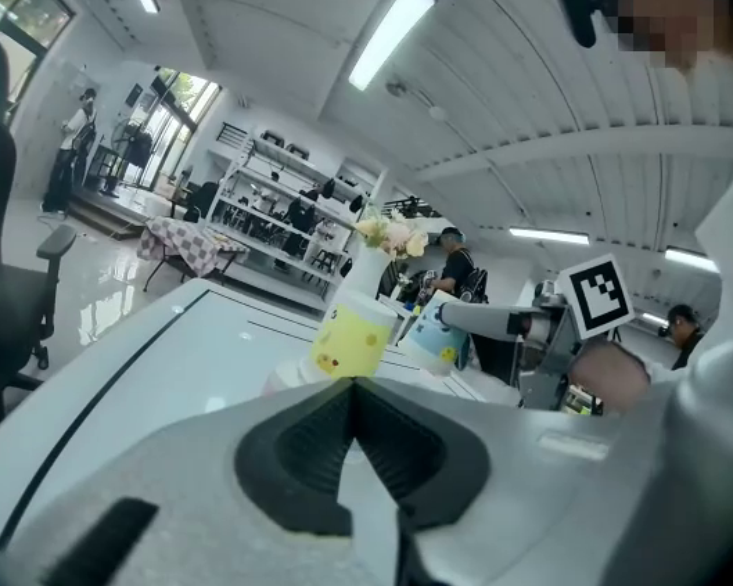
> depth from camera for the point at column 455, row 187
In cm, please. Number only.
330.2
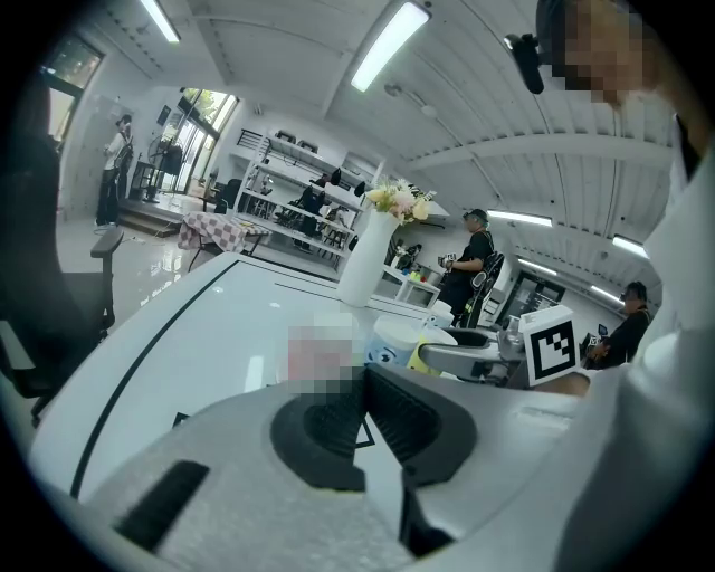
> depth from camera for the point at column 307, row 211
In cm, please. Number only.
248.2
